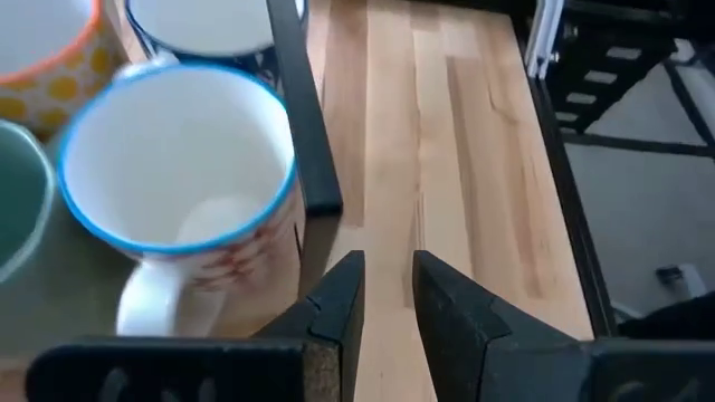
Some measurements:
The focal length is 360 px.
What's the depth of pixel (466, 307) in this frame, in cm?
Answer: 7.0 cm
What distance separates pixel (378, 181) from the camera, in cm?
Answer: 31.9 cm
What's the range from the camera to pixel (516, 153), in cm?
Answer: 35.6 cm
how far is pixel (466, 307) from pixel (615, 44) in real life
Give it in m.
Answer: 0.600 m
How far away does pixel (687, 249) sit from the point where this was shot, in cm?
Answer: 134.3 cm
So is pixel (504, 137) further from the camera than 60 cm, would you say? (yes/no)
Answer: no
